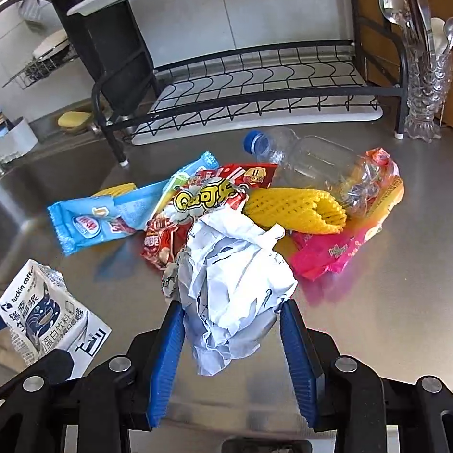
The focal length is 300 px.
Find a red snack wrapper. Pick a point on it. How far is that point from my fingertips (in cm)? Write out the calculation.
Where the fingertips would meet: at (232, 318), depth ≈ 12.9 cm
Red snack wrapper: at (207, 190), depth ≈ 28.0 cm
Forward = object depth - fingertip depth = 28.0 - 12.9 = 15.1 cm
Right of the fingertips ≈ -2.2 cm
Down from the fingertips ≈ -8.1 cm
Distance = sqrt(forward^2 + right^2 + down^2) = sqrt(15.1^2 + (-2.2)^2 + (-8.1)^2) = 17.3 cm
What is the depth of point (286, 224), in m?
0.24
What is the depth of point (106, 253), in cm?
31.2
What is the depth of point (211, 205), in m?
0.28
